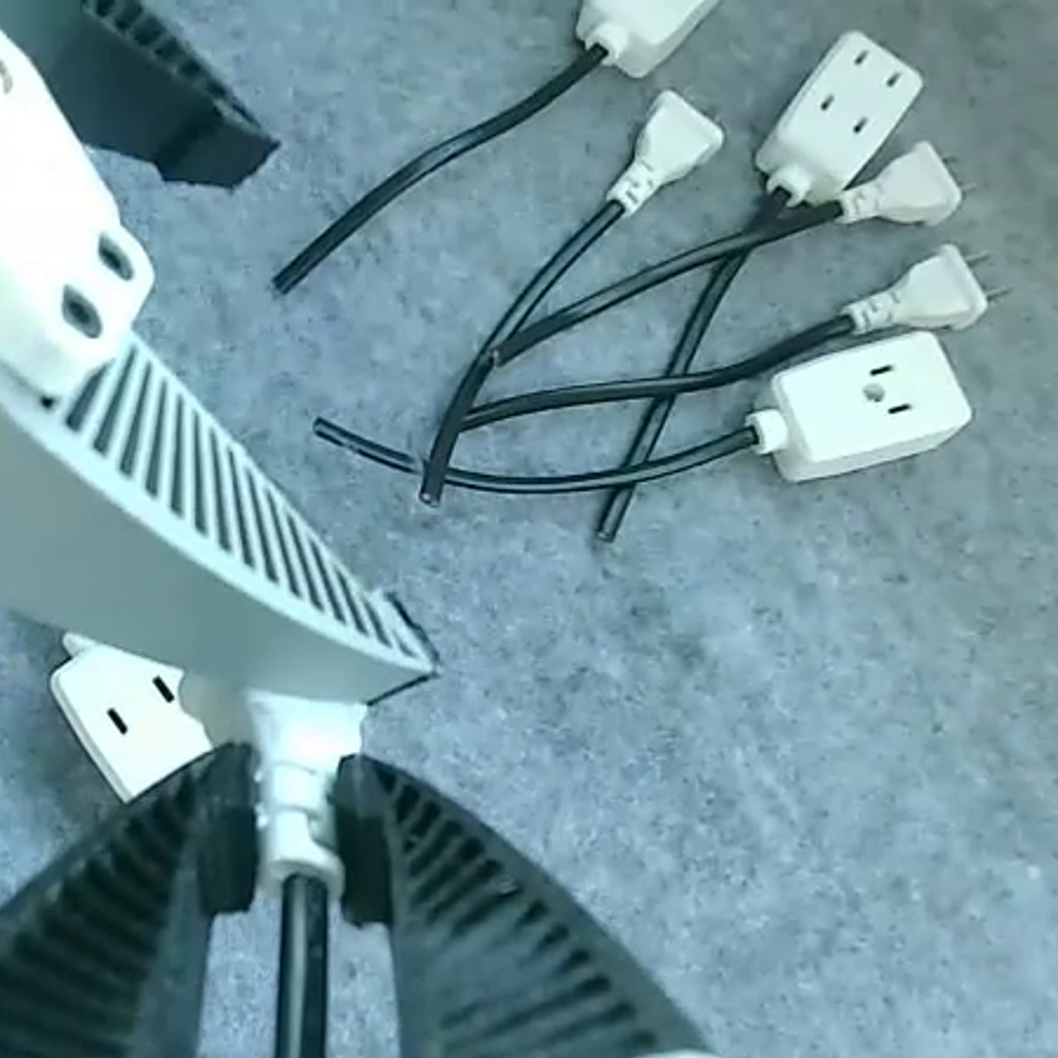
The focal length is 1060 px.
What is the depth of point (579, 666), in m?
0.269
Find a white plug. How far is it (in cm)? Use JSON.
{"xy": [854, 410], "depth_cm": 28.4}
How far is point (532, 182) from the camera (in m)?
0.313
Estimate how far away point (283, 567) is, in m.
0.126
